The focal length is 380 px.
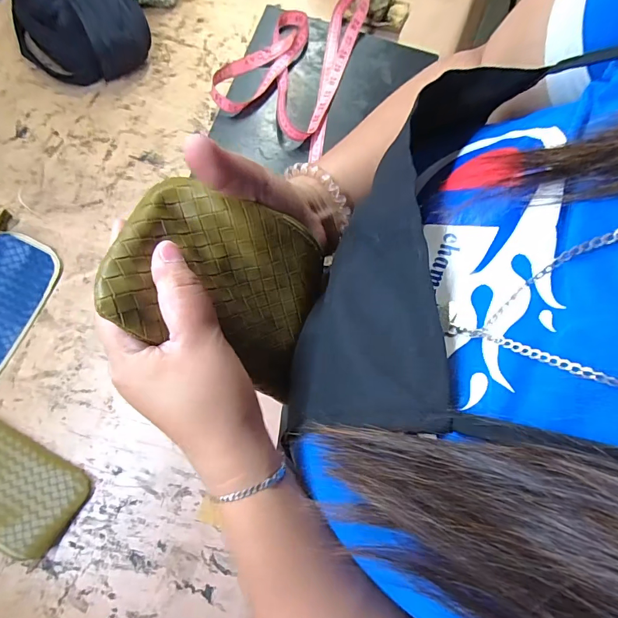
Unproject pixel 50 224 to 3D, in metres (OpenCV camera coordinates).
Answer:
(-0.392, -0.125, 0.532)

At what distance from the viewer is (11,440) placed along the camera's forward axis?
0.427m

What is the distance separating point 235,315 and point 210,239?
0.048 metres

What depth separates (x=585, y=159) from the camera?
0.553 ft

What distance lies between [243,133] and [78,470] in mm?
537

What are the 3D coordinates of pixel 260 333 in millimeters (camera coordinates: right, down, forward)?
(-33, 17, 240)

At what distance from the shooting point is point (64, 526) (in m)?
0.410

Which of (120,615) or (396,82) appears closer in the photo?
(120,615)

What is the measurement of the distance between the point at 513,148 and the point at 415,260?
0.078 m

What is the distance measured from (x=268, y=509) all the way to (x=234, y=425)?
2.03 inches

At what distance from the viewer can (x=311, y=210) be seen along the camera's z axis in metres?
0.281

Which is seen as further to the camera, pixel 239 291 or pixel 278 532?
pixel 239 291

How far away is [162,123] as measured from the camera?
602 mm

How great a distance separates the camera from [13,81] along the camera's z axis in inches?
23.08

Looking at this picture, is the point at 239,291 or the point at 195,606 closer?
the point at 239,291

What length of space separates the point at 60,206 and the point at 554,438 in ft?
2.126

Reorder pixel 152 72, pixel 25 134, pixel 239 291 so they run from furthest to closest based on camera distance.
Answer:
1. pixel 152 72
2. pixel 25 134
3. pixel 239 291

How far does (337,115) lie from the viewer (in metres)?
0.639

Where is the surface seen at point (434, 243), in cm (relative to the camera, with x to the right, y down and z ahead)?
(6.5, -3.3, 21.6)

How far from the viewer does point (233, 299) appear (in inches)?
8.99

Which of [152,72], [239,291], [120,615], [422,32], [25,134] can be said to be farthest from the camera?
[422,32]

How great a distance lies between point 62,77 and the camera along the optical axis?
0.597 metres

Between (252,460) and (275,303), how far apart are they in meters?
0.102
